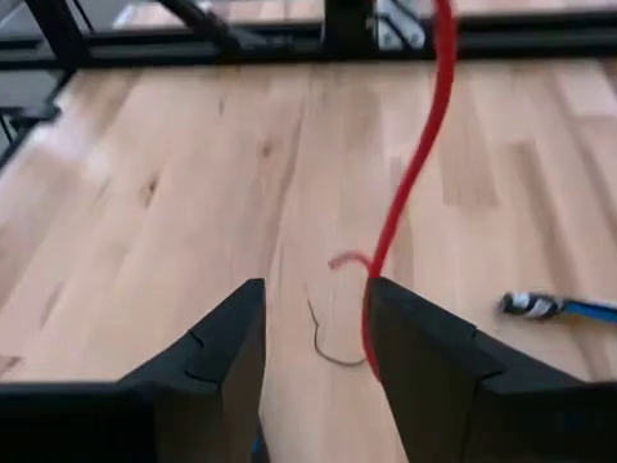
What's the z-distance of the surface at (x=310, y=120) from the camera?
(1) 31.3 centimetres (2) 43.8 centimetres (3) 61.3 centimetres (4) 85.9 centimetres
2
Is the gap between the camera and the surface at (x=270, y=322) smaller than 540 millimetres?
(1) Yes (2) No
1
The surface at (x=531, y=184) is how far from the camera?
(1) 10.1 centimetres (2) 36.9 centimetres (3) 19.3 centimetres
2
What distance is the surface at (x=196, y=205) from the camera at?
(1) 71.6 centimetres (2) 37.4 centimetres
2
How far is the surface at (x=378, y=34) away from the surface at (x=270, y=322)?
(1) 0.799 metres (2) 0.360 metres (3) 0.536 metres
2
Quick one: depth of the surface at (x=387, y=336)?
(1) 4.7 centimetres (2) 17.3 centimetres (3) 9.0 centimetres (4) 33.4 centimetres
3
